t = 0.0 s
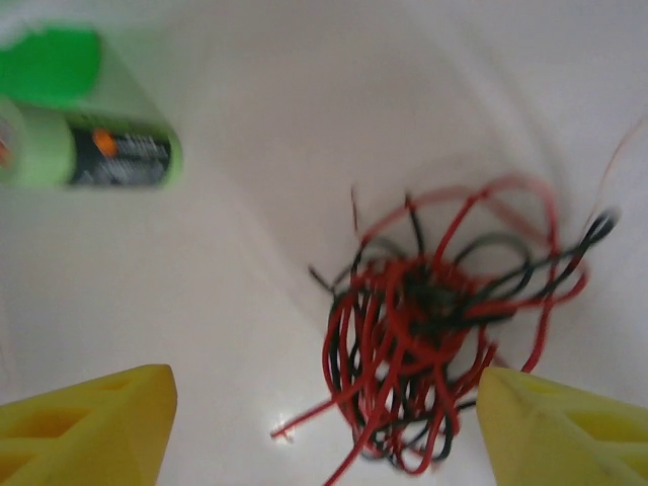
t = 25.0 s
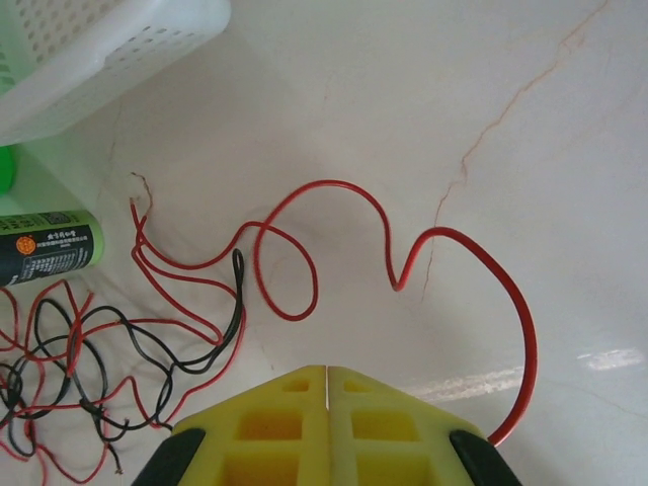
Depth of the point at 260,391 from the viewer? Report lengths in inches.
3.0 in.
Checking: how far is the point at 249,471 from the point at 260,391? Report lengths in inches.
Roughly 0.7 in in a straight line.
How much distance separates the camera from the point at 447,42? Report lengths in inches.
Estimated at 8.6 in.
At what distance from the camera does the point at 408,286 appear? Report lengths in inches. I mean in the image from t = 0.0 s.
Roughly 7.7 in.
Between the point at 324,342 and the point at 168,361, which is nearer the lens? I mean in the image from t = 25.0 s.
The point at 324,342 is closer to the camera.
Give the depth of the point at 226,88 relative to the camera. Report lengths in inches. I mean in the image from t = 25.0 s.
Looks like 10.6 in.
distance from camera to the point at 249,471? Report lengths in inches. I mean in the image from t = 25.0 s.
It's 2.4 in away.
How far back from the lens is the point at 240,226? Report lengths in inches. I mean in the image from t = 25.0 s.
Estimated at 11.1 in.
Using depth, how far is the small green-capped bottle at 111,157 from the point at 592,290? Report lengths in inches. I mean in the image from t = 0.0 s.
Just about 11.1 in.
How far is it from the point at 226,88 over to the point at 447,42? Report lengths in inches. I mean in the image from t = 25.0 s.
Roughly 5.7 in.
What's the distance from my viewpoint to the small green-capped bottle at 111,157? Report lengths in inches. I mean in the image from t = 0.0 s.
It's roughly 9.9 in from the lens.
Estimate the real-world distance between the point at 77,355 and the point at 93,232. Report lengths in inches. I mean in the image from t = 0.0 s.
They're about 5.2 in apart.
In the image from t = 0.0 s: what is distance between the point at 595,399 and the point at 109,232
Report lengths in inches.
They're about 14.5 in apart.
